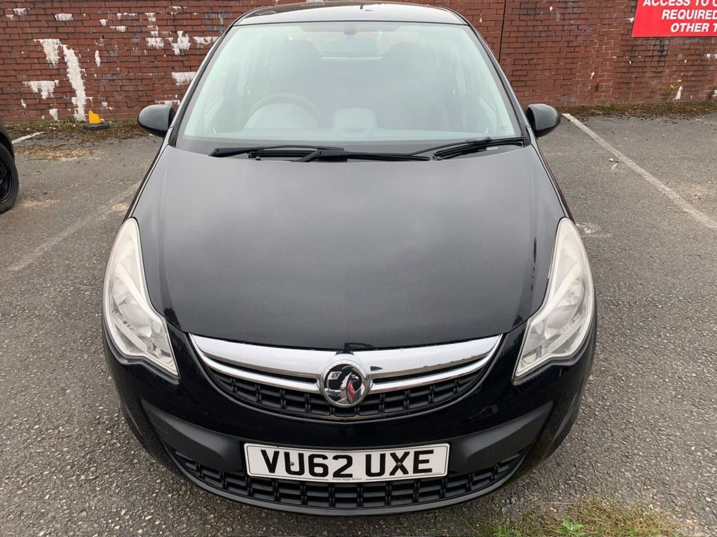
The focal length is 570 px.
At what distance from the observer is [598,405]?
2363 millimetres

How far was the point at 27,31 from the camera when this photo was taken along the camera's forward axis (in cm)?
729

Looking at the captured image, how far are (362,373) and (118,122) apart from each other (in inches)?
291

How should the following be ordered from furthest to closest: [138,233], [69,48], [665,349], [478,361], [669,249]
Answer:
[69,48], [669,249], [665,349], [138,233], [478,361]

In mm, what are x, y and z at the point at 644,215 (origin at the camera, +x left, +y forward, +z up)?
(-2208, 4387, 408)

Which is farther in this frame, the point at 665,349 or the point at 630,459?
the point at 665,349

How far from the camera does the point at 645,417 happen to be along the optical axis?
7.54ft

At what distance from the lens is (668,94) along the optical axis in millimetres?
8344

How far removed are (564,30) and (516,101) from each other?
6292 millimetres

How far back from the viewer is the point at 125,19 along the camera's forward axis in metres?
7.34

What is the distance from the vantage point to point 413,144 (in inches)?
91.0

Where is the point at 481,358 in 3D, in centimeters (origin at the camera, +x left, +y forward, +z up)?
(-33, 151, -24)

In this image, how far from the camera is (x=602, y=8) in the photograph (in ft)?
25.7

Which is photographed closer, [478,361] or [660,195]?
[478,361]

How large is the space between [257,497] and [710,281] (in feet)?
9.90

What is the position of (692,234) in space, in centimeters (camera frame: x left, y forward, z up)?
(-237, 404, 24)

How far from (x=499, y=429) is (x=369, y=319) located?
468 mm

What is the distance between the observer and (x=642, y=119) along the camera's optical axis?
755cm

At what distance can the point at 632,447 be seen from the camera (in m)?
2.14

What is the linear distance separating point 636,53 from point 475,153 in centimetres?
728

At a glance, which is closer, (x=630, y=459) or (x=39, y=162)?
(x=630, y=459)

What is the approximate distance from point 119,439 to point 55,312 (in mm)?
1243

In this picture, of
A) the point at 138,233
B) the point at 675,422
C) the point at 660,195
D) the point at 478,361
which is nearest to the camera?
the point at 478,361
